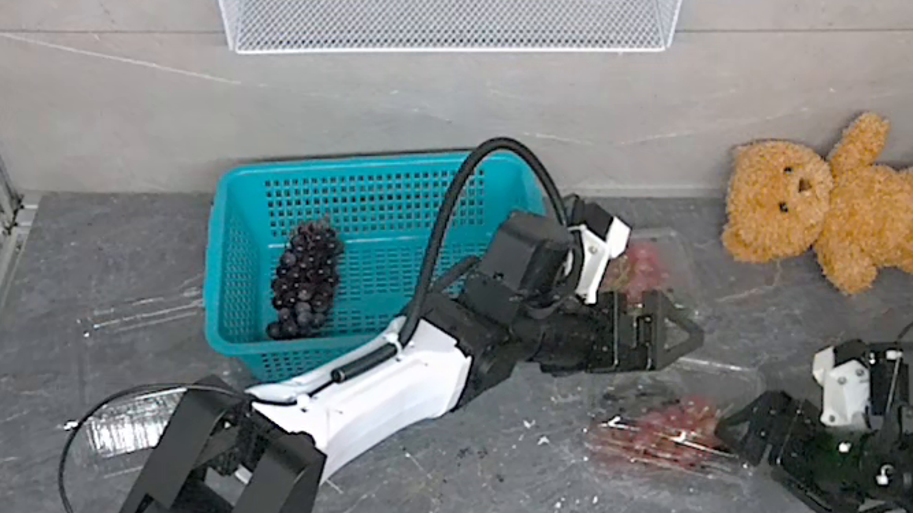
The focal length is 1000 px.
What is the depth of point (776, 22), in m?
1.082
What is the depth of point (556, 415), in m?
1.037
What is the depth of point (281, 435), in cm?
57.3
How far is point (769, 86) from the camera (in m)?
1.142
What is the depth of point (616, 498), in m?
0.979
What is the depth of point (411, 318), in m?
0.699
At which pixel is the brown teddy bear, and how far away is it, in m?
(850, 204), 1.127 m
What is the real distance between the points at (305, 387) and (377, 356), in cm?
6.1
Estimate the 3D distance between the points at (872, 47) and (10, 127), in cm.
99.8
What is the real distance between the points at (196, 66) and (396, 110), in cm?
23.2
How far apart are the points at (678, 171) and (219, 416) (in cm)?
82.9
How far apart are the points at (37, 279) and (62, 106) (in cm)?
20.4
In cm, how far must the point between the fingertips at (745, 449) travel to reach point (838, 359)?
12.3
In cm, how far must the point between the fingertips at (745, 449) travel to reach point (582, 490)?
16.1
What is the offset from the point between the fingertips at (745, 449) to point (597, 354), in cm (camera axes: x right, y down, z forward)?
-15.7, -9.7, -10.7
